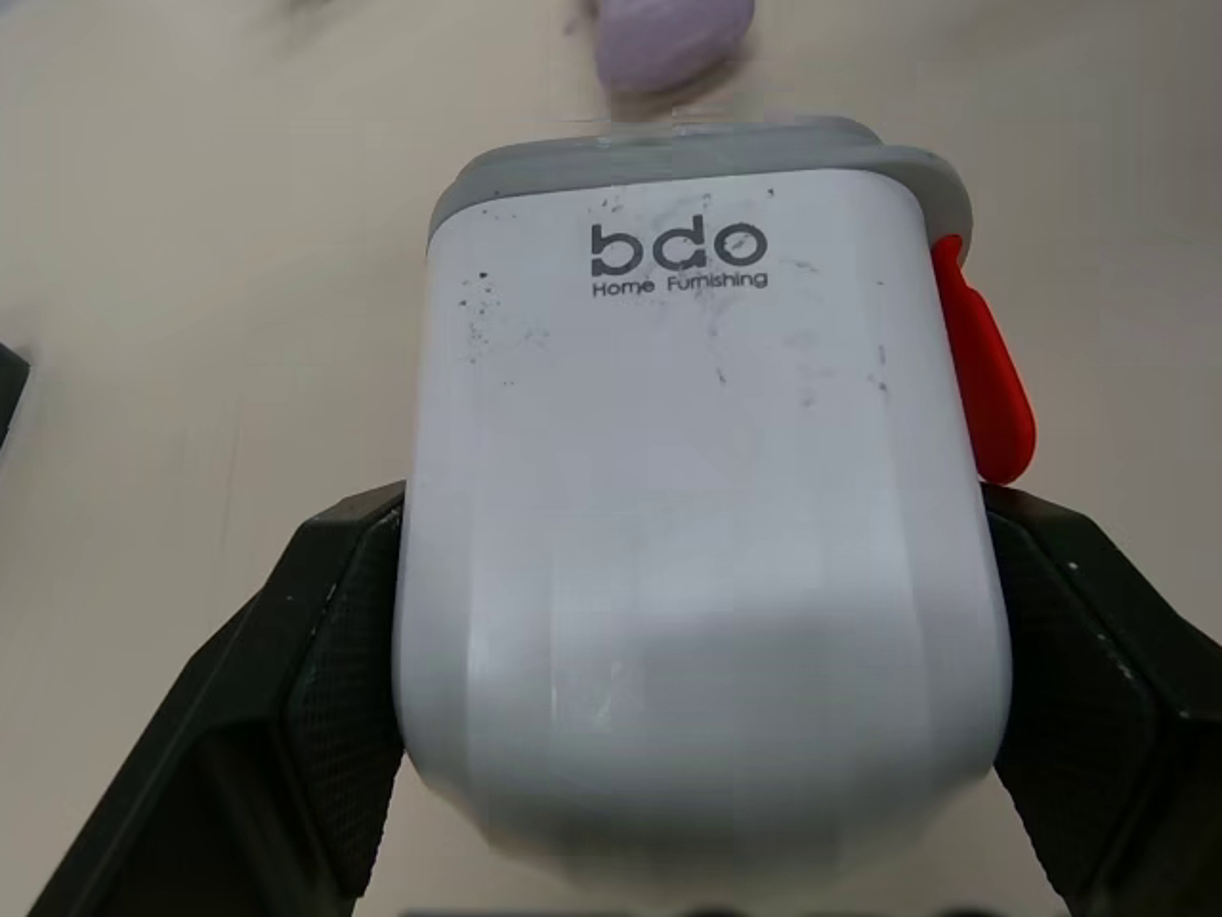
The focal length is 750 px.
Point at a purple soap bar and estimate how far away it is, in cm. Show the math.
Position in the image: (655, 42)
Edge pixels: (596, 45), (736, 45)
Size in the image = 736 - 596 = 140 px
Actual size ~ 4.1 cm
Distance = focal length * actual size / size in the image = 750 * 4.1 / 140 = 22.0 cm
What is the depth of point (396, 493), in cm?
9.1
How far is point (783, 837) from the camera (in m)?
0.065
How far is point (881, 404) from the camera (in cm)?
7.5
